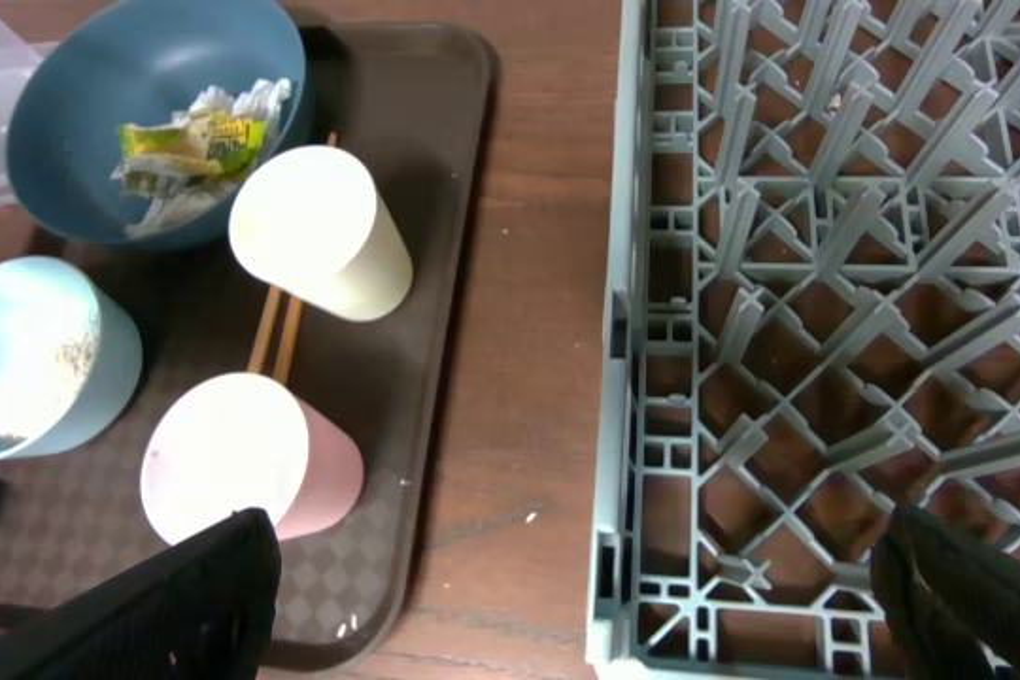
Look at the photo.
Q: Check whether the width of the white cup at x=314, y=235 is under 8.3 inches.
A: Yes.
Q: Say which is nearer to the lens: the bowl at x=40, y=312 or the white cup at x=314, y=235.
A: white cup
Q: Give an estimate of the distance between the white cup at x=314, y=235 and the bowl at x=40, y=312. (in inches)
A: 8.5
